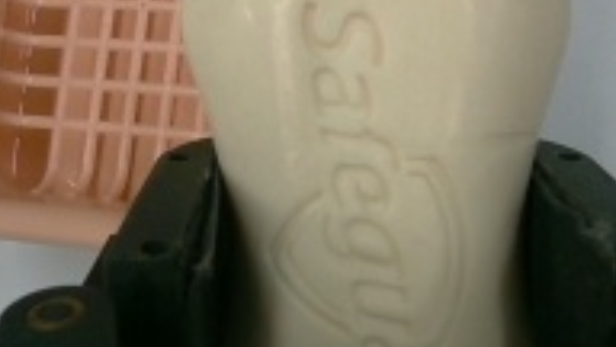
Query: How far away from the viewer does pixel <316, 107> sit? I need it in mm.
Result: approximately 79 millimeters
Query: Check whether the distance from the camera to pixel <72, 104> is below 330 millimeters. Return a boolean.
Result: true
Query: distance from camera to pixel <162, 136>? I need it in mm.
Result: approximately 161 millimeters
Query: I want to know how far pixel <267, 187> is from the camera. I need it in mm.
Result: approximately 82 millimeters
Query: i need the depth for pixel <293, 326>
I need it in mm.
Result: approximately 83 millimeters
